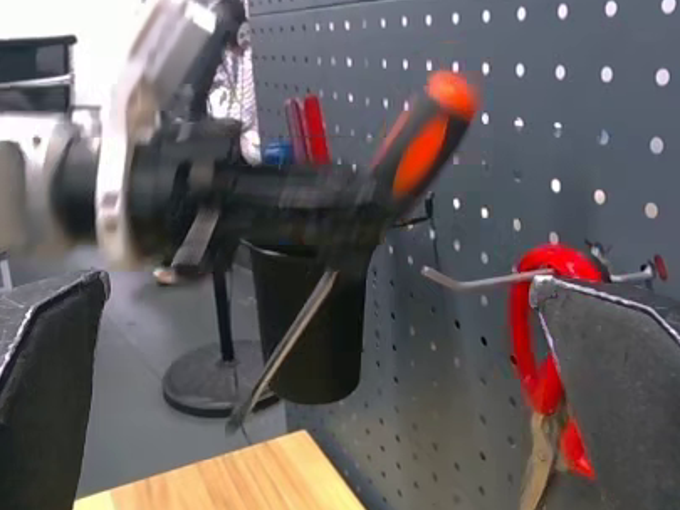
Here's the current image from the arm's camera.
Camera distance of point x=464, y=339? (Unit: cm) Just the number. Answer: 38.0
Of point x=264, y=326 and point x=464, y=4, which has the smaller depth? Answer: point x=464, y=4
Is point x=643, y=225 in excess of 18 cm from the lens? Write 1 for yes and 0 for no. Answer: 1
